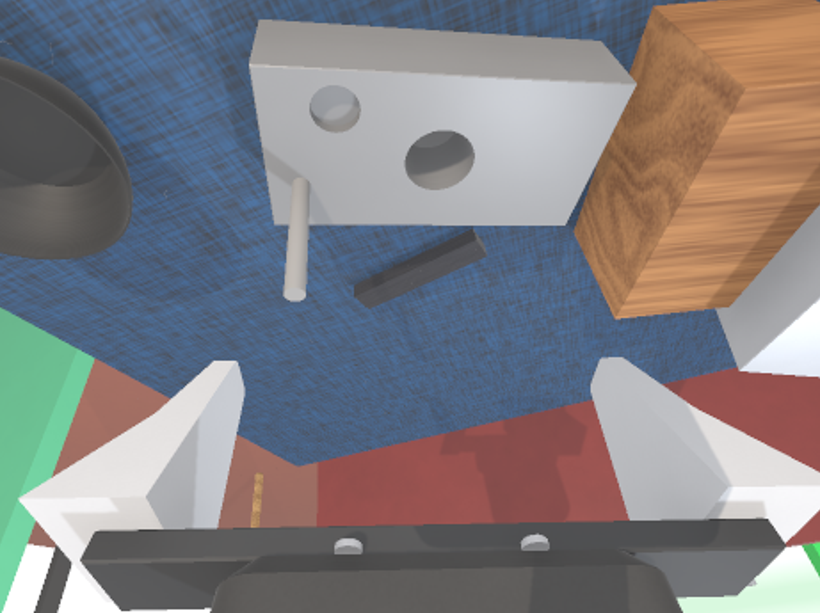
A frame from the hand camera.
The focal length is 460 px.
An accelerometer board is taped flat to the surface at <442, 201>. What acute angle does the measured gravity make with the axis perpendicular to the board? around 0 deg
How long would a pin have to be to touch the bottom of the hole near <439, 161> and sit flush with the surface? around 3.5 centimetres
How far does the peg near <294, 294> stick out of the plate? around 6.5 centimetres
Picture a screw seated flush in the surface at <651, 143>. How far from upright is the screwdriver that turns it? around 90 deg
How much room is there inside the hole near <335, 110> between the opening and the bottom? around 0.6 centimetres
